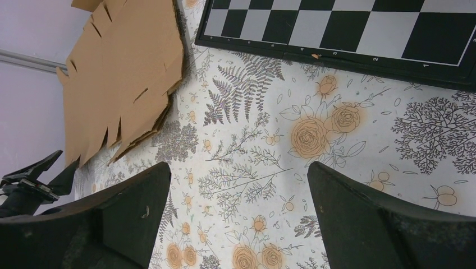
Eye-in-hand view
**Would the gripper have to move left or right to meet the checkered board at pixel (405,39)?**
Right, judging by the image.

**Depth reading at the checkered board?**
Its depth is about 187 millimeters.

